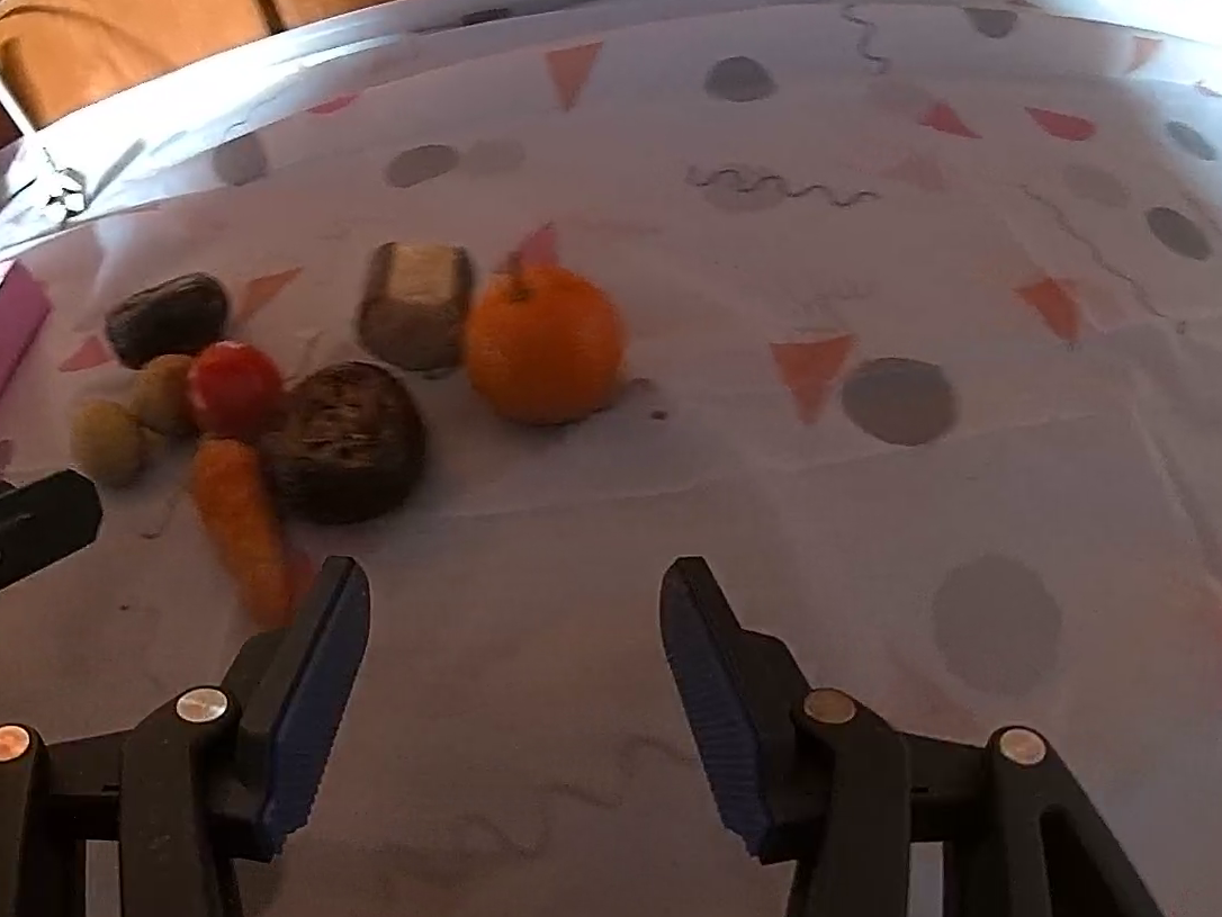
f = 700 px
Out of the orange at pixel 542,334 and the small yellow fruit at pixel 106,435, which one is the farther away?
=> the small yellow fruit
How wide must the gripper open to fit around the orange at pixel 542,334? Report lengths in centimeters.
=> 3.8 cm
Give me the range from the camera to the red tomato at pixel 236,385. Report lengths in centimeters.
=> 18.3 cm
